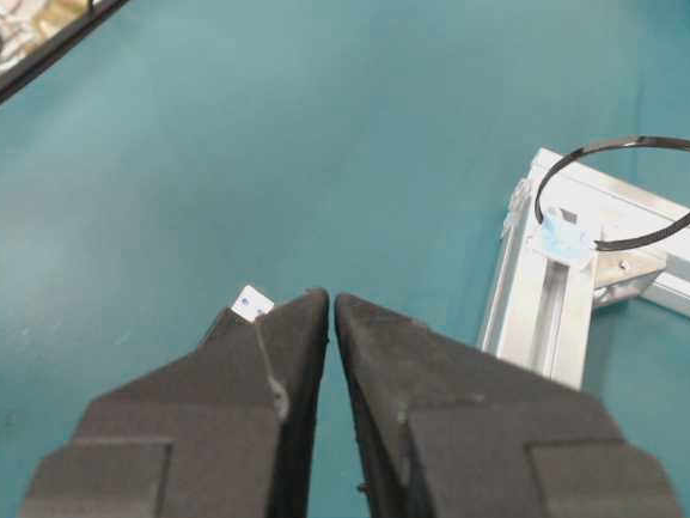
In this picture, how far from the camera is point 189,30? Round it.
Answer:
About 35 centimetres
In this picture, how far from the camera is point 13,152? Round it.
Answer:
About 28 centimetres
In this picture, how far from the camera is point 475,209? Round it.
Answer:
About 32 centimetres
In this picture, how far from the camera is point 527,150? Round it.
Answer:
About 36 centimetres
In this picture, how far from the camera is point 530,513? Round it.
Answer:
About 6 centimetres
In this picture, how far from the camera is point 584,375? Round it.
Answer:
About 28 centimetres
